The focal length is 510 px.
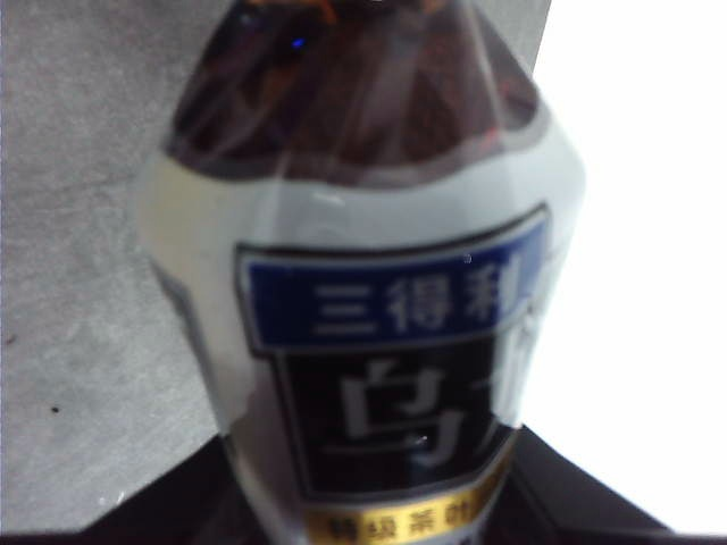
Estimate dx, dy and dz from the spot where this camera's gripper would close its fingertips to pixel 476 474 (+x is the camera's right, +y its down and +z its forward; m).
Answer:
(0.015, 0.002, -0.043)

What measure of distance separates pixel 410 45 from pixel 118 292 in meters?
0.193

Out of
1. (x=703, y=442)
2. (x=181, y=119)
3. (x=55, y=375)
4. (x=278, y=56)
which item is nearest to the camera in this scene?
(x=278, y=56)

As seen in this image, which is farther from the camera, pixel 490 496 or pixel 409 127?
pixel 409 127

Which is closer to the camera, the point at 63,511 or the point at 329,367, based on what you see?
the point at 329,367

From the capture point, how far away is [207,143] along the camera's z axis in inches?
7.78

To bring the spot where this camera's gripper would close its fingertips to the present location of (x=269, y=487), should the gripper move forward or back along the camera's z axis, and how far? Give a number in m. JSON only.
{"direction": "back", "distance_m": 0.032}

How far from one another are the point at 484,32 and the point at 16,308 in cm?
40.2

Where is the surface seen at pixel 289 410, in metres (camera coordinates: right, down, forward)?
(-0.012, 0.019, 0.071)

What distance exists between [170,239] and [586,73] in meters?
0.457

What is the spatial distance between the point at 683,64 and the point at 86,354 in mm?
522

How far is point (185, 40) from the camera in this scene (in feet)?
0.763

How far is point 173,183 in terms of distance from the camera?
0.212 meters

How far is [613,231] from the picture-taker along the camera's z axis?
1.885 feet

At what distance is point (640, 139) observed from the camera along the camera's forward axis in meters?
0.514

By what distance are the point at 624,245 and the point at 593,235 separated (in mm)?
34

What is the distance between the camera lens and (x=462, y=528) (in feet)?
0.233

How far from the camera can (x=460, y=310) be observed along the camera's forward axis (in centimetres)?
22.9

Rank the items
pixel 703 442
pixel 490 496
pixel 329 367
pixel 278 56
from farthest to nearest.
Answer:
1. pixel 703 442
2. pixel 278 56
3. pixel 490 496
4. pixel 329 367

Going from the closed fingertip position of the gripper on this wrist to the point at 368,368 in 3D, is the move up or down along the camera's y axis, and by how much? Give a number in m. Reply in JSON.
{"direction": "up", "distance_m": 0.019}

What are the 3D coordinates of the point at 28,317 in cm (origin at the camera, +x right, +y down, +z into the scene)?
(-15.4, 2.1, 23.1)

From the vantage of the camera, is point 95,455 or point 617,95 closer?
point 95,455

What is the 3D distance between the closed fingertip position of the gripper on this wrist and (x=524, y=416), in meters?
0.672

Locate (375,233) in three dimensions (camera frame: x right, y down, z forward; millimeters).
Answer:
(1, -15, 209)

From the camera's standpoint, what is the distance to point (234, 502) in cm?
8.2

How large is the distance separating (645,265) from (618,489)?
346 millimetres

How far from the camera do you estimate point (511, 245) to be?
366mm
